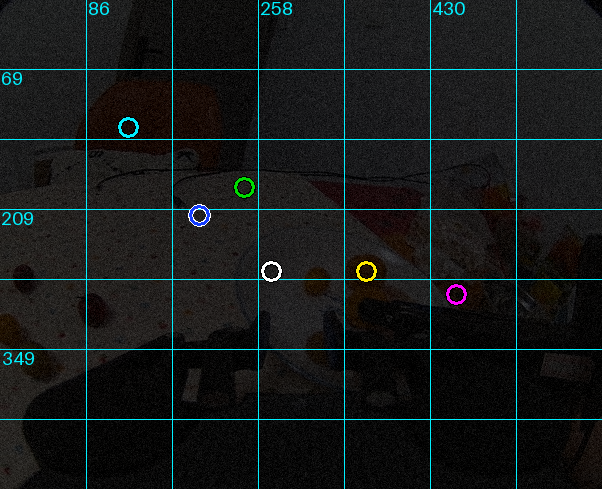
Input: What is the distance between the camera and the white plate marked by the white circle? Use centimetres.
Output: 25.7 centimeters
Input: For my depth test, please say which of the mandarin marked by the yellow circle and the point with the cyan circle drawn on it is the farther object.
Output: the point with the cyan circle drawn on it
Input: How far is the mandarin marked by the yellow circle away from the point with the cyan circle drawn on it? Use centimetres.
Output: 82.1 centimeters
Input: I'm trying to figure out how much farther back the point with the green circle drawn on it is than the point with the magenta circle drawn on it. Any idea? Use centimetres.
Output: 11.8 centimeters
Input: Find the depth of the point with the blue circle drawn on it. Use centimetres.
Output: 35.2 centimeters
